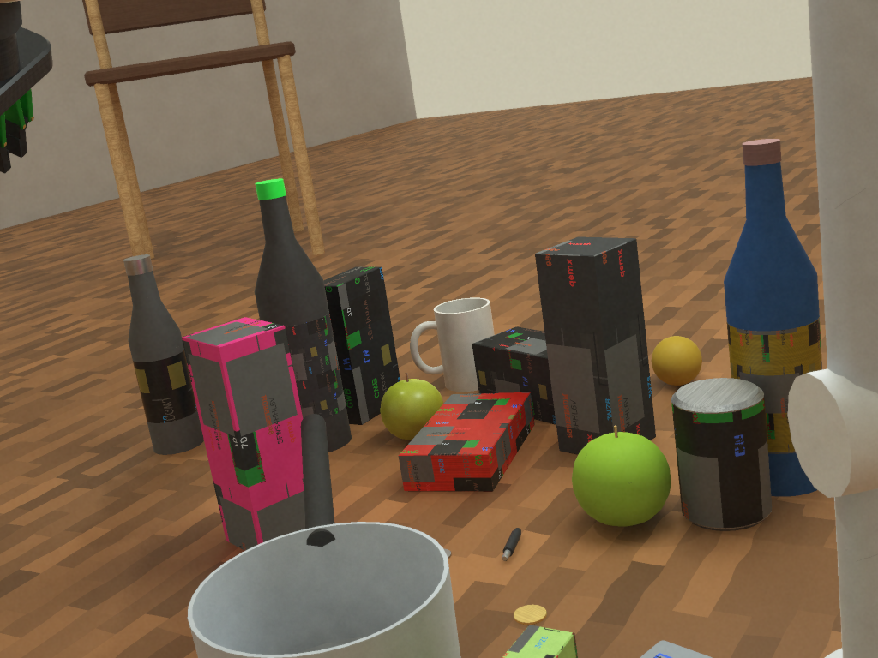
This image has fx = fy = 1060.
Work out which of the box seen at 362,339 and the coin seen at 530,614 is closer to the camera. the coin
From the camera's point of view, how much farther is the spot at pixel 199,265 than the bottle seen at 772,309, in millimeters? roughly 1578 millimeters
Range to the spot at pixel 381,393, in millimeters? roughly 1273 millimeters
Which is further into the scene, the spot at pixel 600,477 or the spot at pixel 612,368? the spot at pixel 612,368
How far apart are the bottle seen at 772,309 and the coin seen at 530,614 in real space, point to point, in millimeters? roughly 318 millimeters
